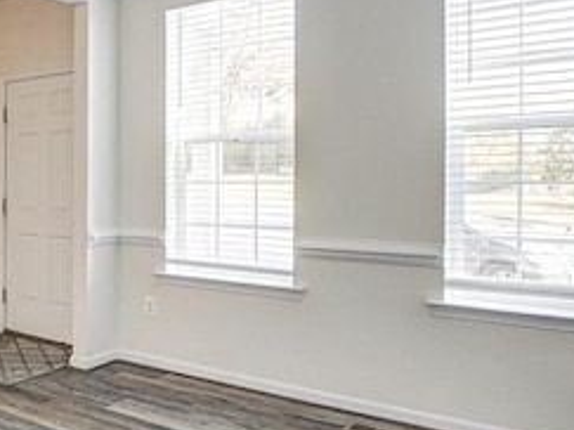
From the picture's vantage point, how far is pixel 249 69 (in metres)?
4.05

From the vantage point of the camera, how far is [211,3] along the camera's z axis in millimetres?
4134

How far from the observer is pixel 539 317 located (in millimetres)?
3332

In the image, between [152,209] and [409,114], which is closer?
[409,114]

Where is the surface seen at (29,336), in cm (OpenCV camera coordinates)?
(-213, 101, 516)

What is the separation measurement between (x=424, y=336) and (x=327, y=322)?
1.72 ft

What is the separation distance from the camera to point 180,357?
4.36m

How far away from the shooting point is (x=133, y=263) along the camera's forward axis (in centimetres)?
452

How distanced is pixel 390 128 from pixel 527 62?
2.25 ft

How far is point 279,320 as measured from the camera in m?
3.98

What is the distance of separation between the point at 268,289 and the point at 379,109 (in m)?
1.22

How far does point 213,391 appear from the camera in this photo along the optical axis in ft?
13.4

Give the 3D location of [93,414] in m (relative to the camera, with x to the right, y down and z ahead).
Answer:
(-1.08, 1.10, 3.55)

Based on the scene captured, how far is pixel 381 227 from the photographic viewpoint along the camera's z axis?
3657mm

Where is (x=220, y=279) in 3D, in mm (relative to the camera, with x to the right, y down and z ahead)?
(-440, 402, 4152)

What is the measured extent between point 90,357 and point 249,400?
3.92ft

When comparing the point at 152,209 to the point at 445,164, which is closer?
the point at 445,164

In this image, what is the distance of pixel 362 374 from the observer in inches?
148

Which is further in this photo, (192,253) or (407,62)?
(192,253)

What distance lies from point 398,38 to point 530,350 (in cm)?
164

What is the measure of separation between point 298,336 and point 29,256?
2497 mm
